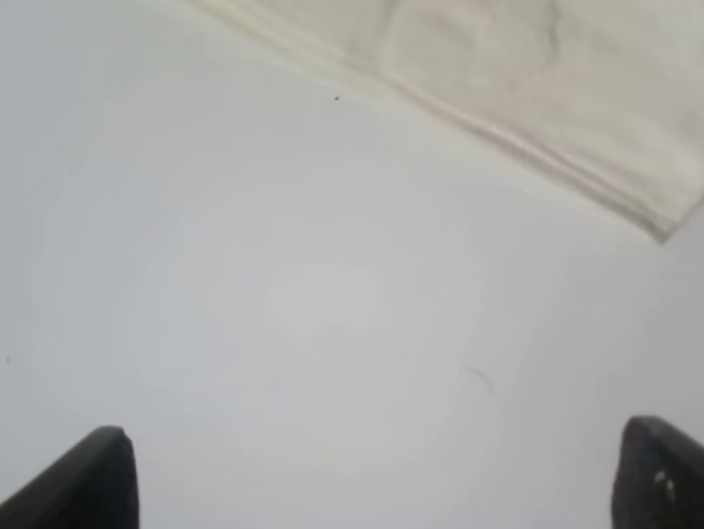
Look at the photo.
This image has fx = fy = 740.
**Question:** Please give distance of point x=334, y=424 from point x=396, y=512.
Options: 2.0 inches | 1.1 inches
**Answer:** 2.0 inches

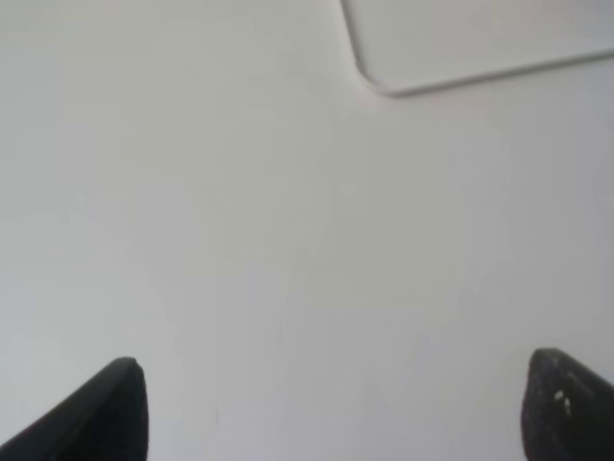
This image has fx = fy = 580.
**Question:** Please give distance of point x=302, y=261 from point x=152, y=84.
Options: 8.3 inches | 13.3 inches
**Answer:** 8.3 inches

